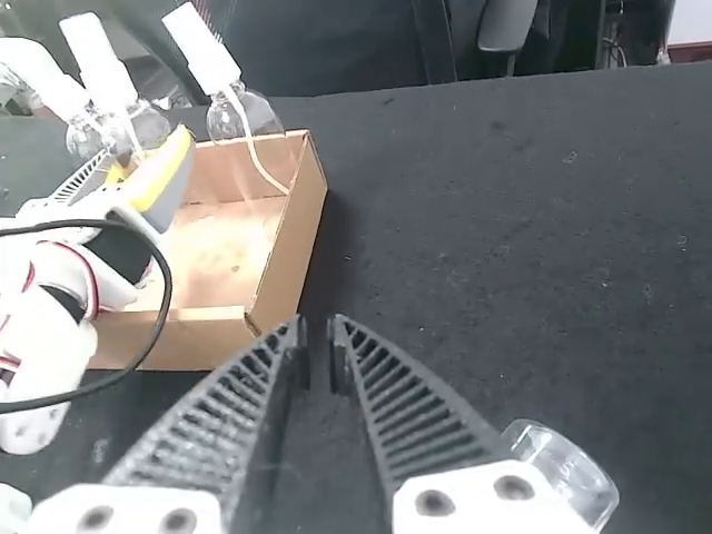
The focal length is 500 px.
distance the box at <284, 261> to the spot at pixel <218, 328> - 2.1 inches
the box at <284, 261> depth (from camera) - 11.1 inches
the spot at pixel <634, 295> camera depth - 9.8 inches
